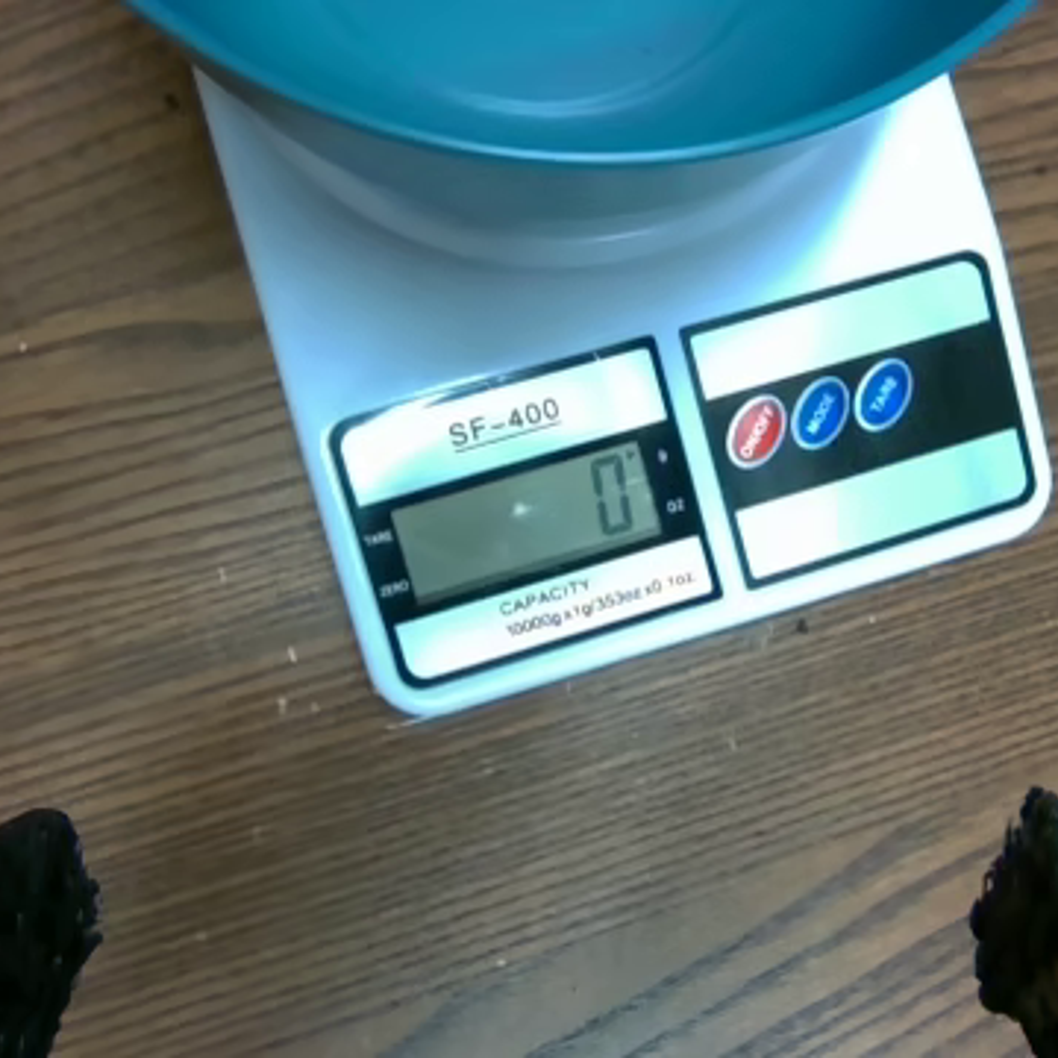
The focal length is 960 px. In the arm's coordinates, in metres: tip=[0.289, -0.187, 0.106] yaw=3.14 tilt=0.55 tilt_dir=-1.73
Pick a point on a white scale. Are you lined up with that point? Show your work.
White scale: pixel (650, 445)
Where the gripper would land: (503, 729)
Offset right in the picture ~ 0.029 m
Offset up in the picture ~ 0.060 m
Picture right, in the arm's axes = (cos(yaw), sin(yaw)) = (cos(3.14), sin(3.14)) = (-1.000, 0.002)
Picture up, in the arm's axes = (-sin(yaw), cos(yaw)) = (-0.002, -1.000)
Move = offset right * picture right + offset up * picture up = 0.029 * (-1.000, 0.002) + 0.060 * (-0.002, -1.000) = (-0.029, -0.060) m
Goal = tip + move = (0.289, -0.187) + (-0.029, -0.060) = (0.260, -0.247) m
Length of the move = sqrt((-0.029)**2 + (-0.060)**2) = 0.067 m
Lined up (within 0.02 m)? 0.067 >= 0.02, so no
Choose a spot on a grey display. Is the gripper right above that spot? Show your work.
Grey display: pixel (559, 512)
Where the gripper would land: (503, 729)
Offset right in the picture ~ 0.010 m
Offset up in the picture ~ 0.046 m
Picture right, in the arm's axes = (cos(yaw), sin(yaw)) = (cos(3.14), sin(3.14)) = (-1.000, 0.002)
Picture up, in the arm's axes = (-sin(yaw), cos(yaw)) = (-0.002, -1.000)
Move = offset right * picture right + offset up * picture up = 0.010 * (-1.000, 0.002) + 0.046 * (-0.002, -1.000) = (-0.010, -0.046) m
Goal = tip + move = (0.289, -0.187) + (-0.010, -0.046) = (0.279, -0.233) m
Length of the move = sqrt((-0.010)**2 + (-0.046)**2) = 0.047 m
Lined up (within 0.02 m)? 0.047 >= 0.02, so no
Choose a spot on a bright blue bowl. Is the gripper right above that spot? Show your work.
Bright blue bowl: pixel (571, 83)
Where the gripper would land: (503, 729)
Offset right in the picture ~ 0.011 m
Offset up in the picture ~ 0.132 m
Picture right, in the arm's axes = (cos(yaw), sin(yaw)) = (cos(3.14), sin(3.14)) = (-1.000, 0.002)
Picture up, in the arm's axes = (-sin(yaw), cos(yaw)) = (-0.002, -1.000)
Move = offset right * picture right + offset up * picture up = 0.011 * (-1.000, 0.002) + 0.132 * (-0.002, -1.000) = (-0.011, -0.132) m
Goal = tip + move = (0.289, -0.187) + (-0.011, -0.132) = (0.278, -0.319) m
Length of the move = sqrt((-0.011)**2 + (-0.132)**2) = 0.132 m
Lined up (within 0.02 m)? 0.132 >= 0.02, so no
